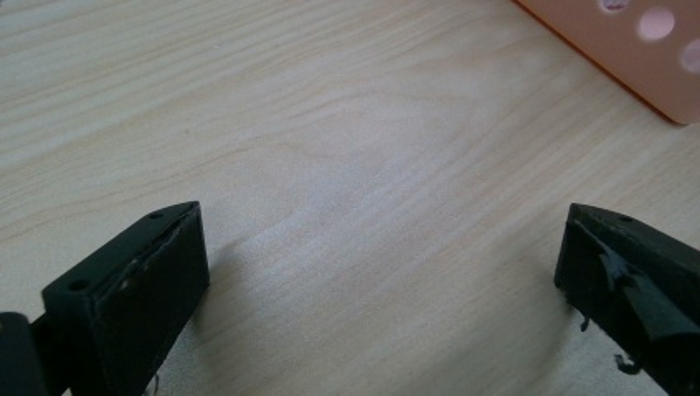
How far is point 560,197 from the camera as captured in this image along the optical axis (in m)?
0.116

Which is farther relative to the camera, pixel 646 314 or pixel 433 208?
pixel 433 208

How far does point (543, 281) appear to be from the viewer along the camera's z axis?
0.343 feet

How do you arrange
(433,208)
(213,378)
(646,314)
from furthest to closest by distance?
(433,208), (213,378), (646,314)

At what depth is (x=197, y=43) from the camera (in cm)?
13.8

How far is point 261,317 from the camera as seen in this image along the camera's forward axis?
9.7 centimetres

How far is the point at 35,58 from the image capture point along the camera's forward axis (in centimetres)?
13.3

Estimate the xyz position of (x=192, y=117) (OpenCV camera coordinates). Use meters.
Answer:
(-0.055, -0.028, 0.124)

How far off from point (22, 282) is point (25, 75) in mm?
79

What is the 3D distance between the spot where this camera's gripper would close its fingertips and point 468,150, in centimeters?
3.9

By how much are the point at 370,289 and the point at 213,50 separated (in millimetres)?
107

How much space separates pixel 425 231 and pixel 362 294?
0.027 m

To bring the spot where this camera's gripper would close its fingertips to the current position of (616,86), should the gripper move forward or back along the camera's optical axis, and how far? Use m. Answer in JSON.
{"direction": "forward", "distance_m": 0.024}

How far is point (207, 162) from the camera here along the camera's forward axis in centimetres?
11.6

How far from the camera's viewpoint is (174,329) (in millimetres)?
73

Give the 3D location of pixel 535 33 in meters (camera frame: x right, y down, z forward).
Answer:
(0.077, -0.068, 0.147)

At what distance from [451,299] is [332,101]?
77 mm

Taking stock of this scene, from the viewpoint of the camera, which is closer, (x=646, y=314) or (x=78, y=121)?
(x=646, y=314)

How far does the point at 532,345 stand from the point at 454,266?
0.029m

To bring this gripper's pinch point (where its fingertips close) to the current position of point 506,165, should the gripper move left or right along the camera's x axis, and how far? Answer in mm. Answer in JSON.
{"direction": "right", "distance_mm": 43}

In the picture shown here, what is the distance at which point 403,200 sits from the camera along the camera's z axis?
11.3 centimetres

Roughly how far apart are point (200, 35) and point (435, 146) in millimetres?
101

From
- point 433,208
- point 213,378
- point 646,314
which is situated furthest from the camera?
point 433,208

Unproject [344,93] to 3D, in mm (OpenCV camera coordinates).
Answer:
(-2, -38, 130)

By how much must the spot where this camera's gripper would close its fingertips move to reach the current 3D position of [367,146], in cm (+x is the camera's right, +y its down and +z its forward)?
(-0.4, -2.5, 0.8)

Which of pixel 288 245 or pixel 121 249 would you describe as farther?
pixel 288 245

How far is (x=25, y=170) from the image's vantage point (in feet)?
0.372
